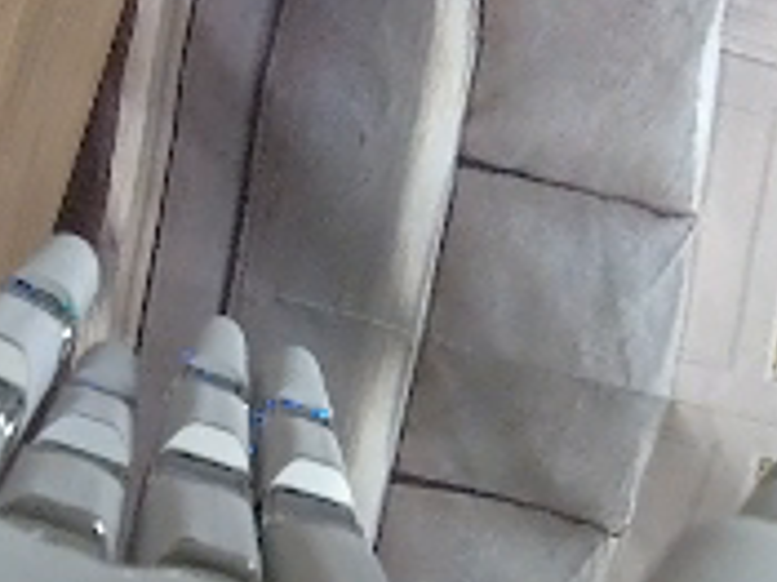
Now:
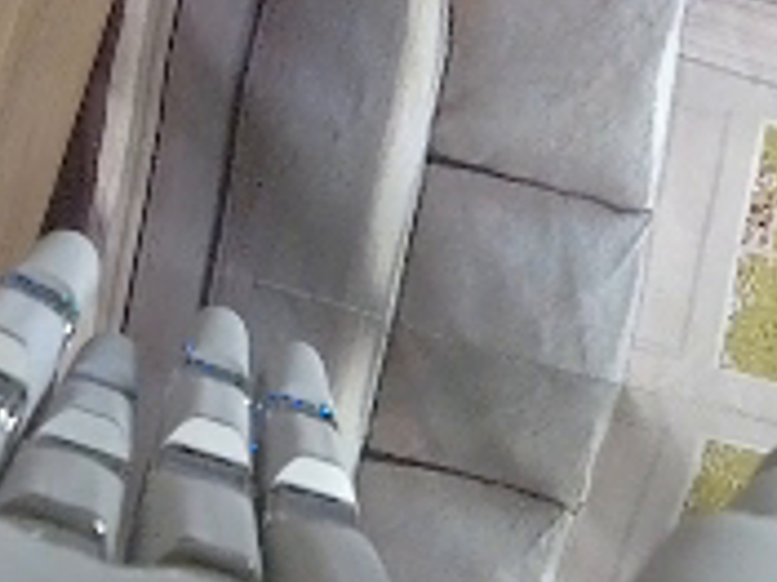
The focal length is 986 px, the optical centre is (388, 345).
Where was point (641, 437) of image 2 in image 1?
[689, 456]
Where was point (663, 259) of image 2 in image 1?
[710, 266]
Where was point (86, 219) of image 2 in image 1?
[96, 231]
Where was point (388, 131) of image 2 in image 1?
[415, 135]
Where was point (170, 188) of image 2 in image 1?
[186, 200]
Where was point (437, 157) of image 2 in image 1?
[468, 161]
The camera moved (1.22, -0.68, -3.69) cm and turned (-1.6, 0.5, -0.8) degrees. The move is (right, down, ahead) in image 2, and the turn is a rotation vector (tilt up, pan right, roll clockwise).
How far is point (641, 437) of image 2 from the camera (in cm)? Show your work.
Match in image 1: (689, 456)
Lens distortion: small, but non-square pixels can throw off triangulation
Depth ≈ 61.6 cm
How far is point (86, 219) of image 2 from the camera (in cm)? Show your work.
Match in image 1: (96, 231)
Lens distortion: small, but non-square pixels can throw off triangulation
Depth ≈ 60.4 cm
